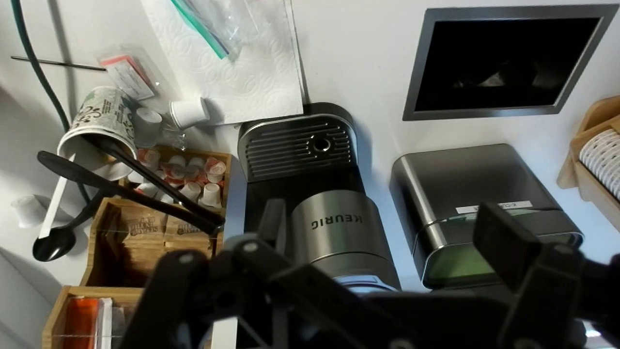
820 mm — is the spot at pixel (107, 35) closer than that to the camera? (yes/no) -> yes
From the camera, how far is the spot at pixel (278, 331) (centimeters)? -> 9.8 cm
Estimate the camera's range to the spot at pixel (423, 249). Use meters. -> 0.555 m
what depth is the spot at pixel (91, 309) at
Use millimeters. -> 411 mm
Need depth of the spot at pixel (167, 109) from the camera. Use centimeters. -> 56.0 cm
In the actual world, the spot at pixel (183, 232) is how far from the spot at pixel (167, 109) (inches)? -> 7.8 in
